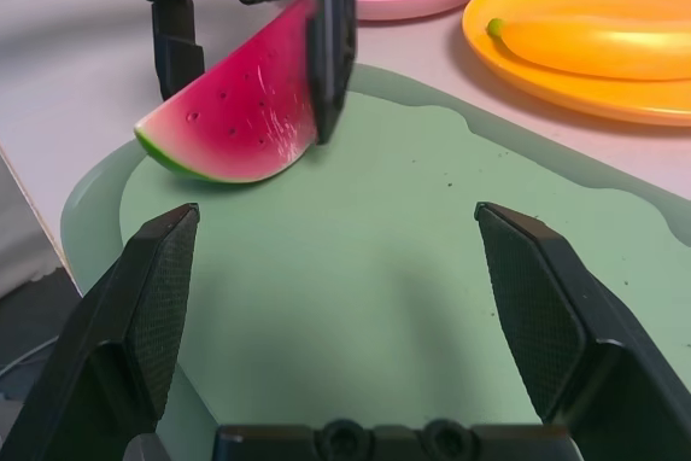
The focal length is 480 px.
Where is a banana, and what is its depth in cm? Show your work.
Pixel: (640, 50)
Edge pixels: (588, 74), (590, 17)
Size in pixels = √((590 - 588)² + (74 - 17)²) = 57 px
True size ≈ 3.2 cm
Depth = focal length × true size / size in pixels = 480 × 3.2 / 57 = 26.9 cm
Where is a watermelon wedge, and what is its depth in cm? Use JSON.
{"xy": [239, 124], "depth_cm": 22.7}
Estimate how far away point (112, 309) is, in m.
0.085
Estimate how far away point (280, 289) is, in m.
0.201
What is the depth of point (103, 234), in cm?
23.5
